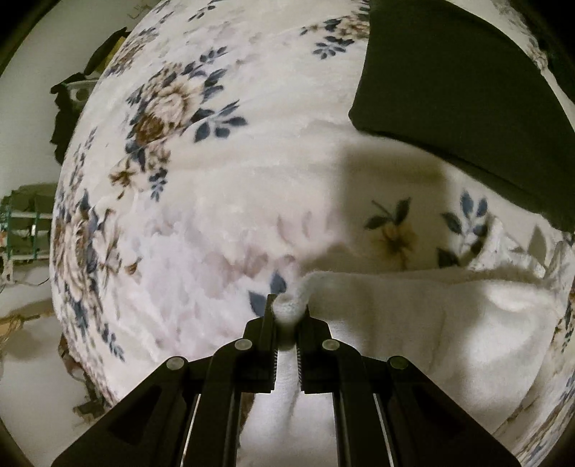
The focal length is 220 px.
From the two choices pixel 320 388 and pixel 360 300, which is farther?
pixel 360 300

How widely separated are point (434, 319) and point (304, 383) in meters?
0.095

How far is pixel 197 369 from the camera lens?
0.234ft

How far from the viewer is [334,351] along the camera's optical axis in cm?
7.8

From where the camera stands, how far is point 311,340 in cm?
9.0

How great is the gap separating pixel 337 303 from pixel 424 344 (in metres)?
0.065

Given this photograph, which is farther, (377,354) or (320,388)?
(377,354)

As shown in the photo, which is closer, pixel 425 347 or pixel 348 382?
pixel 348 382

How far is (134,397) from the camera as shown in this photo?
49 mm

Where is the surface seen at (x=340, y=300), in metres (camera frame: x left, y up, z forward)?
(-0.033, -0.033, 0.125)

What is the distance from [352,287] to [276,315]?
5.0cm

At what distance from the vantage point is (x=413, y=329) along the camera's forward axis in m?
0.113

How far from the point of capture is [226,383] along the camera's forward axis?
0.060 metres

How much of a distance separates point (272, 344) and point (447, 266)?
0.370 ft

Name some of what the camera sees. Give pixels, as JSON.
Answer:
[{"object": "dark cloth", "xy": [467, 89]}, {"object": "floral blanket", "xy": [216, 198]}]

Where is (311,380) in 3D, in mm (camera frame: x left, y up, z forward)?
(-10, -51, 71)

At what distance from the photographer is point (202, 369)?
71 mm

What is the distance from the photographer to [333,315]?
0.406 ft
